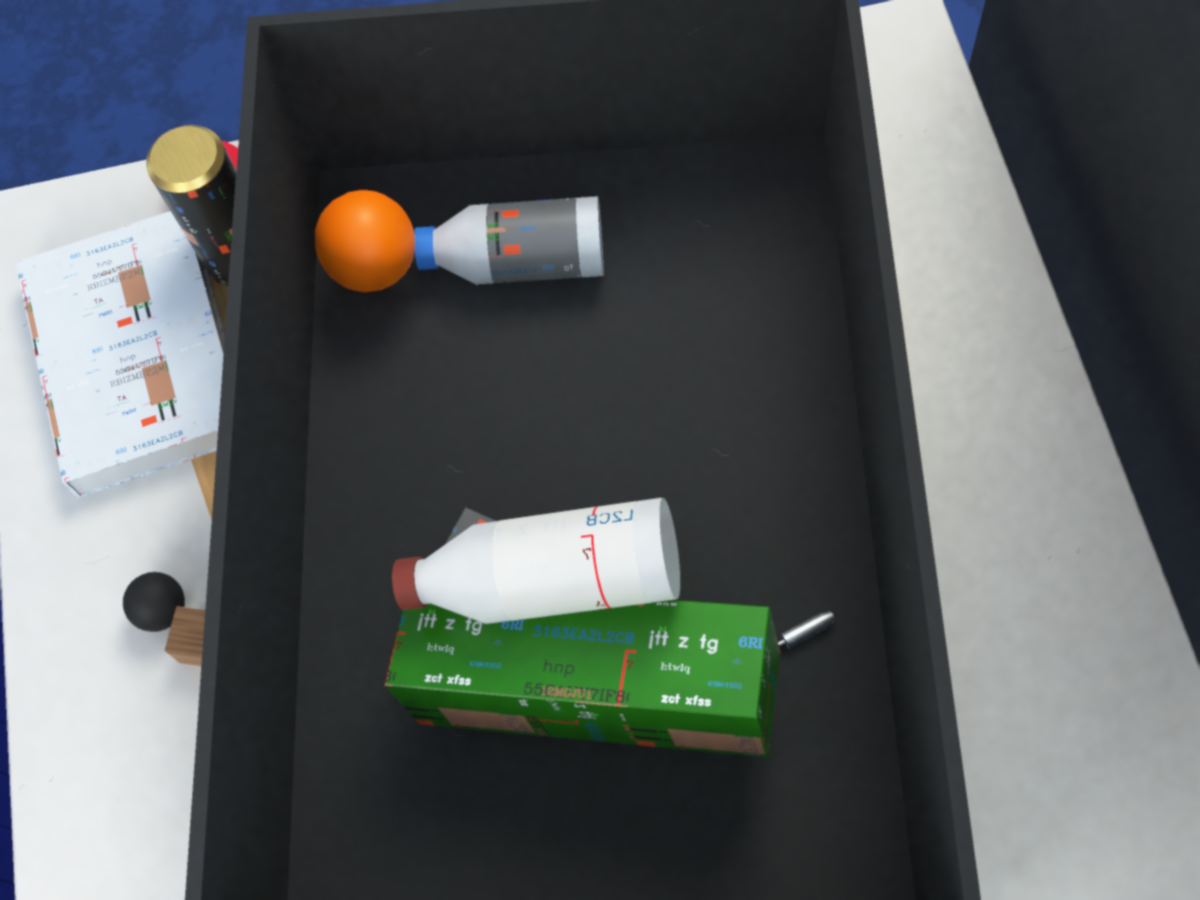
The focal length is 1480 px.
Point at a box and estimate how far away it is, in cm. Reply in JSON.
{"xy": [597, 674], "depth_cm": 84.7}
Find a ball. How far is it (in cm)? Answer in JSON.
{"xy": [152, 601], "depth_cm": 96.1}
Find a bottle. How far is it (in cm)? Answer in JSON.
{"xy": [549, 564], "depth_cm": 82.3}
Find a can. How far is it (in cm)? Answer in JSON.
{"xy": [197, 191], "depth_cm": 97.8}
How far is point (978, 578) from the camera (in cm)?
97.0
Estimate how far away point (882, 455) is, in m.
0.913
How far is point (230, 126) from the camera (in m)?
2.280
